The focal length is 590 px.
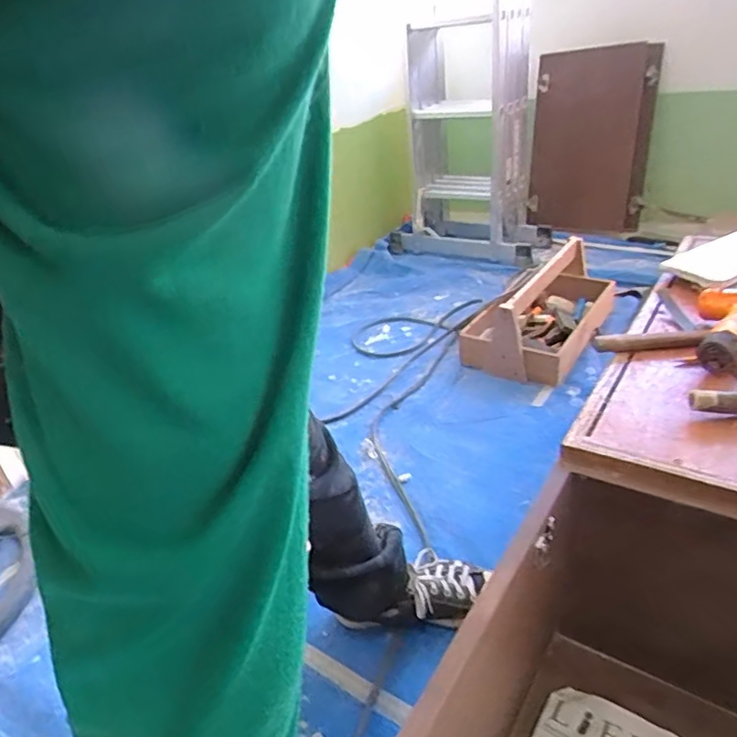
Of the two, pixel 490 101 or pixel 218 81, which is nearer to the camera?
pixel 218 81

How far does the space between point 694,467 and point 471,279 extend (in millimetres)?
1363

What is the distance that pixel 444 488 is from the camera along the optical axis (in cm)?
114.4

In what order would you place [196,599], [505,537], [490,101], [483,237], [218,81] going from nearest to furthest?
[218,81] < [196,599] < [505,537] < [490,101] < [483,237]

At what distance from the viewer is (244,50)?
145 millimetres

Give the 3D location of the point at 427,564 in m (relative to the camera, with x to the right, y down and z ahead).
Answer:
(0.092, 0.306, 0.914)

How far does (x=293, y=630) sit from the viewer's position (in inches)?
9.18

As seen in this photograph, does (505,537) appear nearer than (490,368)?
Yes

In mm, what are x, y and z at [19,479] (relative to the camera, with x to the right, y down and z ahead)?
(-744, 237, 1251)

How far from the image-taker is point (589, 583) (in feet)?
2.383

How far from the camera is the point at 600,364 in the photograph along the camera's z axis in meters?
1.372

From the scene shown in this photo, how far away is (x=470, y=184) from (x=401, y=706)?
69.24 inches

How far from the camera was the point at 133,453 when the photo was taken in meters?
0.174

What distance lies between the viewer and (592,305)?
157.0 centimetres

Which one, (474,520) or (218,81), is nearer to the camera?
(218,81)

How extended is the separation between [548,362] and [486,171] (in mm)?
881

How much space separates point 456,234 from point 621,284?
0.695 metres

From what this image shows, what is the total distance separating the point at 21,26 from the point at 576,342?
1.406m

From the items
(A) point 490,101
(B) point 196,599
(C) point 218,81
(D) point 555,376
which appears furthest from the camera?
(A) point 490,101

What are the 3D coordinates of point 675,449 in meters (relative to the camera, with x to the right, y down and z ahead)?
(0.347, 0.091, 0.662)

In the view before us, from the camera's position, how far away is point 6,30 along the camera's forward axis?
132mm

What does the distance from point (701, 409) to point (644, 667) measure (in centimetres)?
34.4

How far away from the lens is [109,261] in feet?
0.491
